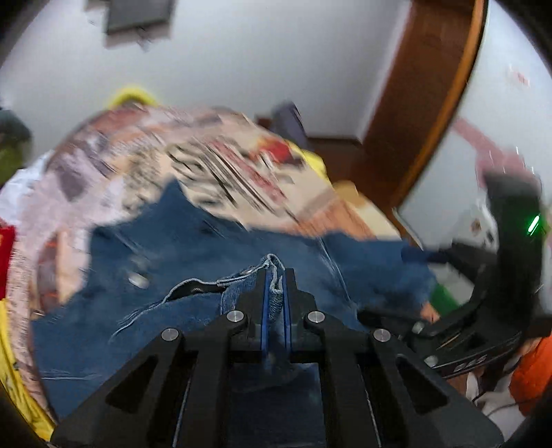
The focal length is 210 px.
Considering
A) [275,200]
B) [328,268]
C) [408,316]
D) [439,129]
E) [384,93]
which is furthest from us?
[384,93]

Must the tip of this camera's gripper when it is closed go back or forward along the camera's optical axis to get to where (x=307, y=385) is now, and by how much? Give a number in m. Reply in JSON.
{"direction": "forward", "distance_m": 0.035}

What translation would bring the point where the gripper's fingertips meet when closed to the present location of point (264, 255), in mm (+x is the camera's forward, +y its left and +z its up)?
(159, 16, -12)

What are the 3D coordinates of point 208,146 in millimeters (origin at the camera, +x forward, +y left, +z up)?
(414, 144, 160)

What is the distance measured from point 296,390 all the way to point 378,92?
90.82 inches

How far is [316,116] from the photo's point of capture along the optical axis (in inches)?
66.93

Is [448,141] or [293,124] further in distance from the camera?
[293,124]

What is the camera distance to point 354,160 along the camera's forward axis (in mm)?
1858

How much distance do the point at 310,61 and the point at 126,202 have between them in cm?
161.1

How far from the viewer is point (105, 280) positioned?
0.657 feet

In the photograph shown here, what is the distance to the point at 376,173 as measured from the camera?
1786 millimetres

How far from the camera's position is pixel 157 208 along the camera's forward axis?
25.6 cm

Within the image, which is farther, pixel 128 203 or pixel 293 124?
pixel 293 124

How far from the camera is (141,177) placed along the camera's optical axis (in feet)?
1.077

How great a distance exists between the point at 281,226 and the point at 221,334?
28.2cm

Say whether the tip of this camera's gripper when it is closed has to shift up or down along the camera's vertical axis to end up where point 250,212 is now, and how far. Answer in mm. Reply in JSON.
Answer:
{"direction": "up", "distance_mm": 49}

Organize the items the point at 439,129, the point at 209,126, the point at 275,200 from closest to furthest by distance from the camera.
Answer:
1. the point at 275,200
2. the point at 209,126
3. the point at 439,129

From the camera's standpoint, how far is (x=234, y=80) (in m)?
1.183

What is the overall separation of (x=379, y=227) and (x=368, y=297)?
0.182 meters

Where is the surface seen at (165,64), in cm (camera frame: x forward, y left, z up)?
(88.0, 66.7, 94.8)

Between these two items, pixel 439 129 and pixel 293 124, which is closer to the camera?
pixel 439 129

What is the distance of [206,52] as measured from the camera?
0.942 metres

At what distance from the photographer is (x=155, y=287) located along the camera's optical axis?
220 millimetres

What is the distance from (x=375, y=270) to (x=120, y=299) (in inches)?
14.04

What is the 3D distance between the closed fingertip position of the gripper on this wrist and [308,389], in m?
0.141

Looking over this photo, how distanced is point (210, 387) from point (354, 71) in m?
2.097

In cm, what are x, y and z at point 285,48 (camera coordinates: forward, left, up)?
(111.0, -6.1, 121.0)
